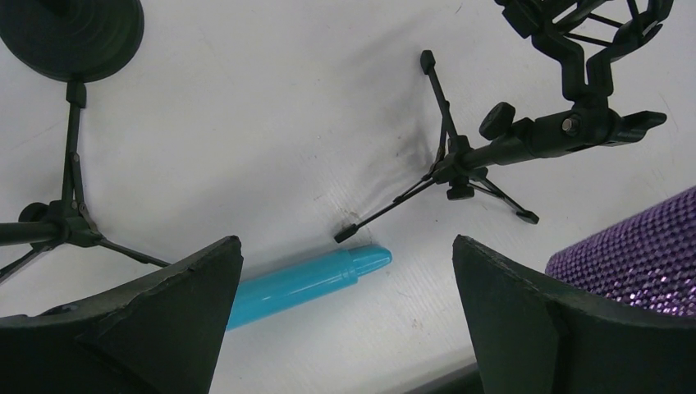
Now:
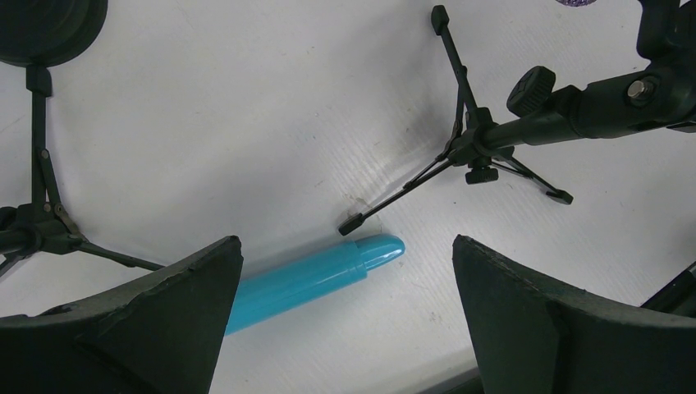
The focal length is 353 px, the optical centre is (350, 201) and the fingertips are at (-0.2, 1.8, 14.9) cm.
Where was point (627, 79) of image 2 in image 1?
[562, 115]
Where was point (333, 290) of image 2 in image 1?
[326, 294]
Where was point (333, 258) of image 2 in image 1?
[328, 264]
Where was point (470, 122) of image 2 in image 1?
[451, 147]
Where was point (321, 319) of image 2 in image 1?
[313, 321]
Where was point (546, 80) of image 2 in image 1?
[507, 113]
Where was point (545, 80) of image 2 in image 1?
[507, 112]
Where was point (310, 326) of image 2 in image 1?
[303, 327]
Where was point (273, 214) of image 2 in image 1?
[276, 223]
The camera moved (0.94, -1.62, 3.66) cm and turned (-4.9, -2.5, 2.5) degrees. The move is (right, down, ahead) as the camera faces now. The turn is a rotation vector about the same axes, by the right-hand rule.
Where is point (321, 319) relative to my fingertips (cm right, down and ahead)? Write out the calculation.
In image 1: (313, 321)
Lens distortion: small
Corrected for the turn = (313, 321) rotated by (4.9, 2.5, -2.5) degrees = (334, 289)
Shift in y = 289 - 319 = -30 px
Pixels from centre = 289 - 201 = 88 px
Depth = (focal length · move down - pixels from centre · move ahead) / shift = (353 · (-1.62) - 88 · 3.66) / (-30) = (-571.86 - 322.08) / (-30) = -893.94 / (-30) = 29.8 cm
Right of the camera = (x - centre x) · depth / focal length = (321 - 350) · 29.8 / 353 = -2.4 cm
Down from the camera = (y - centre y) · depth / focal length = (319 - 201) · 29.8 / 353 = 10.0 cm
Offset = (right, down, depth) - fingertips = (-2.4, 10.0, 29.8) - (-0.2, 1.8, 14.9) = (-2.2, 8.2, 14.9) cm
Is that point where the fingertips would close? no
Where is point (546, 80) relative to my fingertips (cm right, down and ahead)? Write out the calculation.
In image 1: (507, 113)
Lens distortion: small
Corrected for the turn = (507, 113) rotated by (4.9, 2.5, -2.5) degrees = (525, 70)
Shift in x = 525 - 546 = -21 px
Pixels from centre = 525 - 350 = 175 px
Depth = (focal length · move right - pixels from centre · move ahead) / shift = (353 · 0.94 - 175 · 3.66) / (-21) = (331.82 - 640.5) / (-21) = -308.68 / (-21) = 14.7 cm
Right of the camera ≈ 8.3 cm
Down from the camera ≈ -5.1 cm
Offset = (right, down, depth) - fingertips = (8.3, -5.1, 14.7) - (-0.2, 1.8, 14.9) = (8.5, -6.9, -0.2) cm
Is that point where the fingertips would close? no
